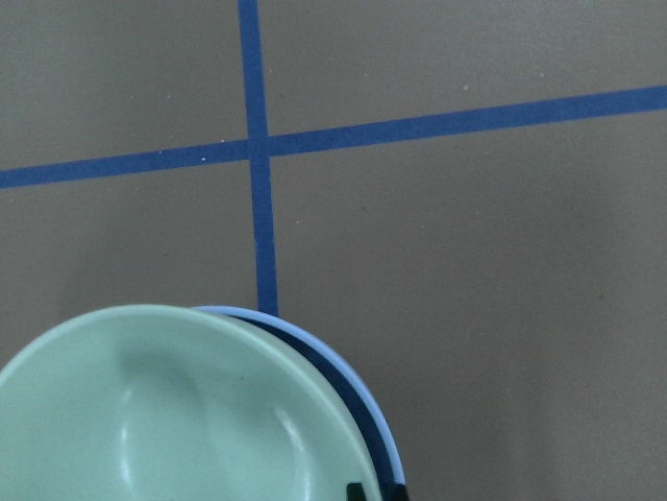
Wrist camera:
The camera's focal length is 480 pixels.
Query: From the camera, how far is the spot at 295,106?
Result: The image puts the spot at 295,106 at a depth of 23.4cm.
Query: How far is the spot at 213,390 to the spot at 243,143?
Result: In the real scene, the spot at 213,390 and the spot at 243,143 are separated by 11.8cm, point to point.
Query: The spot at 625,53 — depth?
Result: In camera coordinates, the spot at 625,53 has a depth of 20.6cm.
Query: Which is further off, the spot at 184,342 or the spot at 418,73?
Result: Comparing how far the spot at 184,342 and the spot at 418,73 are from the camera, the farther is the spot at 418,73.
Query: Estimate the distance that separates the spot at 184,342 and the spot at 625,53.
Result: A string stretched from the spot at 184,342 to the spot at 625,53 would measure 22.1cm.
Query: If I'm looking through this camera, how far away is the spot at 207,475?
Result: The estimated depth of the spot at 207,475 from the camera is 20.3cm.
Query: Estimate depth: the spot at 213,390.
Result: From the viewpoint of this photo, the spot at 213,390 is 19.9cm away.
